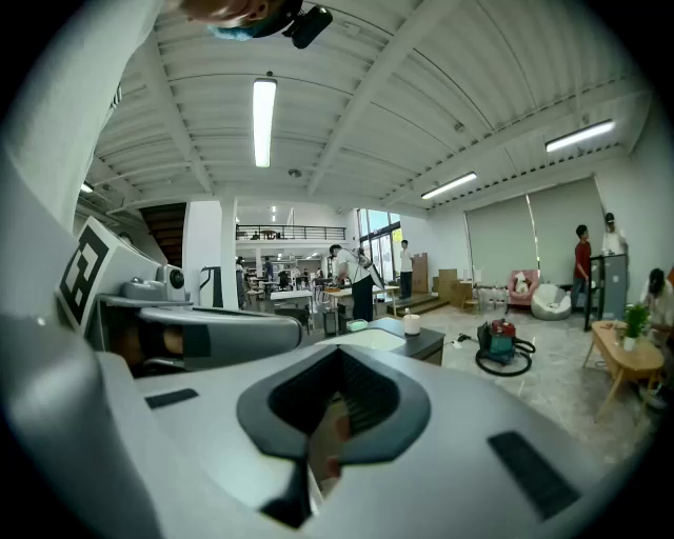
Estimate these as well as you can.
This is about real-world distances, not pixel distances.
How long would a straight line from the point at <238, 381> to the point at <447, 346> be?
Close to 2.685 meters.

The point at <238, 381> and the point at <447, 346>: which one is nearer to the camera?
Going with the point at <238, 381>.

